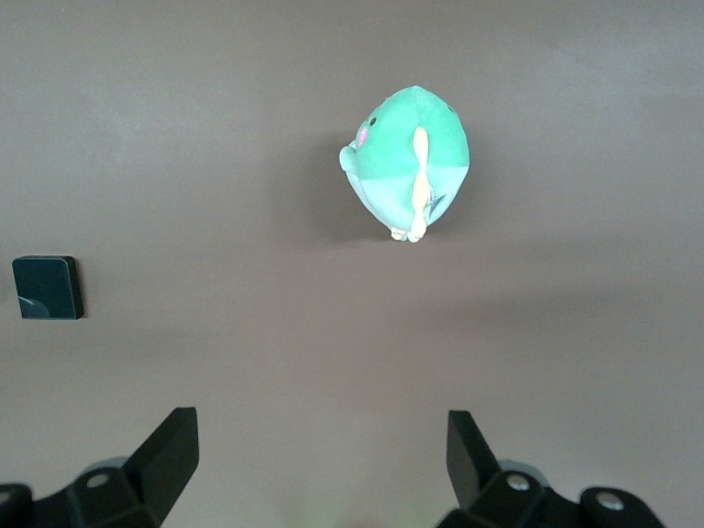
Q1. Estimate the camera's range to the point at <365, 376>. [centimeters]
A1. 59.9

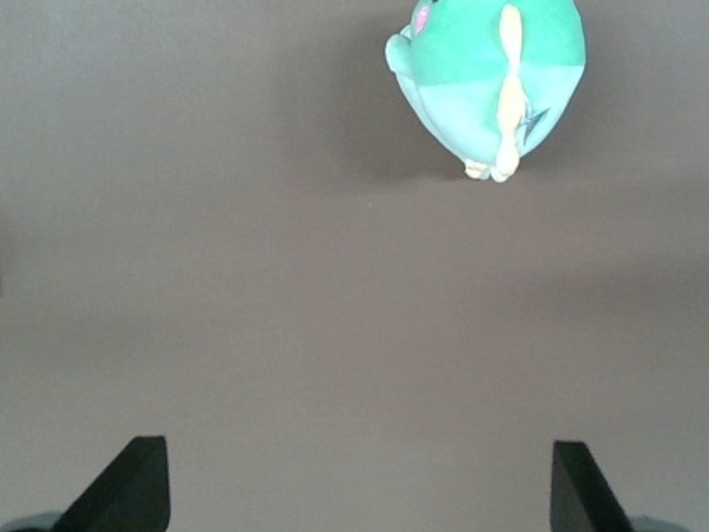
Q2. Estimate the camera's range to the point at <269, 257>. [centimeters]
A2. 57.7

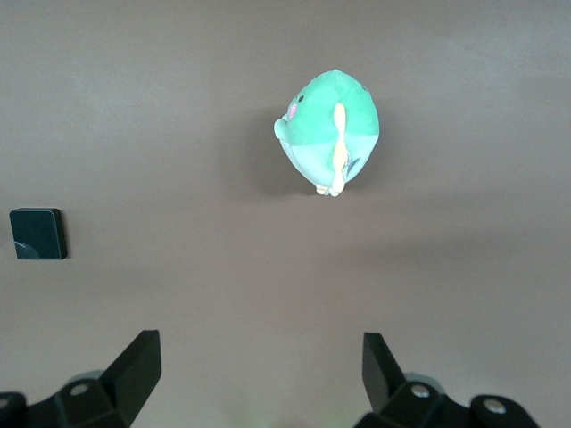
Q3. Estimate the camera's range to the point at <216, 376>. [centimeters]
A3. 63.1

